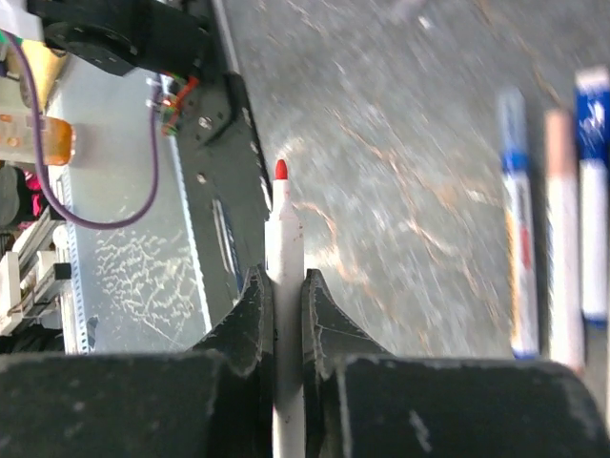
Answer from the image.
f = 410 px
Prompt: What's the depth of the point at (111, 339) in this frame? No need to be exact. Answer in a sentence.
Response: In this image, the depth of the point at (111, 339) is roughly 0.56 meters.

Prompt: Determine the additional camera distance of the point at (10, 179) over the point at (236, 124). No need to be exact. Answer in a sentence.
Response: The point at (10, 179) is farther from the camera than the point at (236, 124) by 1.69 meters.

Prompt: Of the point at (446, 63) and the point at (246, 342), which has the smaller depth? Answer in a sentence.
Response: When the point at (446, 63) and the point at (246, 342) are compared by distance to the camera, the closer is the point at (246, 342).

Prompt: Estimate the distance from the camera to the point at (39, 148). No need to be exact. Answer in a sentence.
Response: In this image, the depth of the point at (39, 148) is roughly 0.37 meters.

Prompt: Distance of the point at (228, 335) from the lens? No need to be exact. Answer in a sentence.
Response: Along the camera's viewing axis, the point at (228, 335) is 0.09 meters out.

